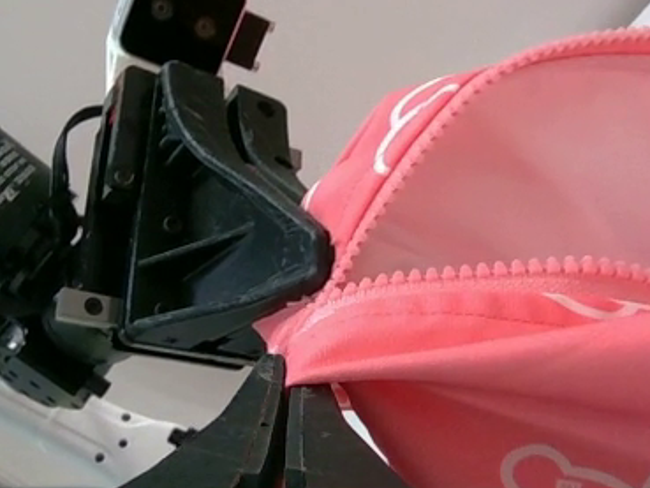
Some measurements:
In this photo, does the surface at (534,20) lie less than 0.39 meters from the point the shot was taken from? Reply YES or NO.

NO

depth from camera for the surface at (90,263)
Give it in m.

approx. 0.235 meters

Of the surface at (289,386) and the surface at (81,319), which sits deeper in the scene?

the surface at (81,319)

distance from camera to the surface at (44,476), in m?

approx. 0.755 meters

